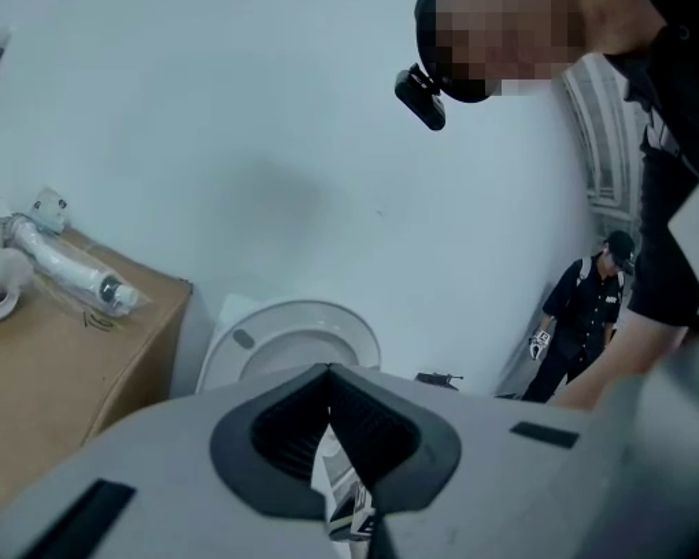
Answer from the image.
Is point (440,187) more than 0.5 m from where the picture was taken? Write 1 for yes and 0 for no.
Answer:
1
From this vantage point, how far off is point (259,339)? Reply in plain English.
Answer:
Close to 0.312 m.
how far is the raised lid at pixel (291,336) from point (351,106) in real life
Reply in plain English.
Answer:
They're about 0.573 m apart.
For this photo, is point (384,302) or the raised lid at pixel (291,336) closer to the camera? Reply in plain English.
Answer:
It looks like the raised lid at pixel (291,336) is nearer.
What depth would a depth sensor at the camera report for point (431,259)? Reply in plain English.
Answer:
About 0.708 m from the camera.
Check which of point (158,151) and point (351,106) is farther from the camera. Reply in plain English.
Answer:
Point (351,106).
Depth reading at point (269,329)? Reply in plain English.
Answer:
Roughly 0.317 m.
